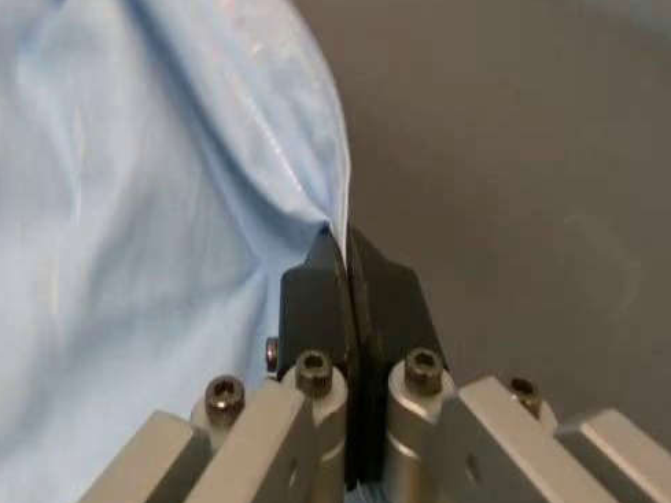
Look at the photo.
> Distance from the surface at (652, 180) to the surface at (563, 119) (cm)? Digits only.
6.6
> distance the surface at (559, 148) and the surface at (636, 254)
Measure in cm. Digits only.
6.7
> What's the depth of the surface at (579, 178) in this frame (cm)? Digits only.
30.0
